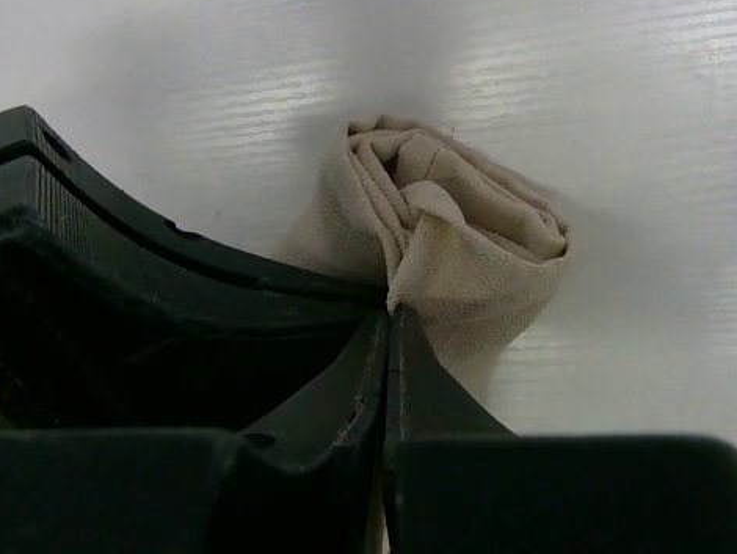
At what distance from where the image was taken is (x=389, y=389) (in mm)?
96

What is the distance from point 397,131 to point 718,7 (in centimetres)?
9.0

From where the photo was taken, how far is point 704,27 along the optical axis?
14.6 cm

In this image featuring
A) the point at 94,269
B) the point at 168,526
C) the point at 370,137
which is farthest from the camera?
the point at 370,137

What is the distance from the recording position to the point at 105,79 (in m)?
0.219

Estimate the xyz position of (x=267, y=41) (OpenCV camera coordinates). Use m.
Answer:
(-0.031, -0.074, 0.192)

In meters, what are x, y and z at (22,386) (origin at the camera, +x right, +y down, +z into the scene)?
(-0.054, 0.017, 0.102)

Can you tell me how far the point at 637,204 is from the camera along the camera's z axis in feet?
0.538

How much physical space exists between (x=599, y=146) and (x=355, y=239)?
72 millimetres

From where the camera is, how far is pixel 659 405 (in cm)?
17.7

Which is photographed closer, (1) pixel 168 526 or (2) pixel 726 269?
(1) pixel 168 526

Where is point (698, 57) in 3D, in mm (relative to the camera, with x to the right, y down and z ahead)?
(84, -56, 149)

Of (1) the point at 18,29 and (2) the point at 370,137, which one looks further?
(1) the point at 18,29

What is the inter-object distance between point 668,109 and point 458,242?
0.219 feet

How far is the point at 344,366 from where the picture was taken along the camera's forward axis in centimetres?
10.7

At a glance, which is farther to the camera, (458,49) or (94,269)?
(458,49)

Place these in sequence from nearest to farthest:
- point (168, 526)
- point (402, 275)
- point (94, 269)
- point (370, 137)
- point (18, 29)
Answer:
1. point (168, 526)
2. point (94, 269)
3. point (402, 275)
4. point (370, 137)
5. point (18, 29)

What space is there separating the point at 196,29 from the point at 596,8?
124 mm

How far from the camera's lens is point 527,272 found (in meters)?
0.153

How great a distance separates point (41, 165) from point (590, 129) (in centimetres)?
13.0

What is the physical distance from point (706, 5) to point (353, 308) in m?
0.117

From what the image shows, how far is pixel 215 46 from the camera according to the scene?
0.200 m

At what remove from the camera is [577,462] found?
0.033 metres
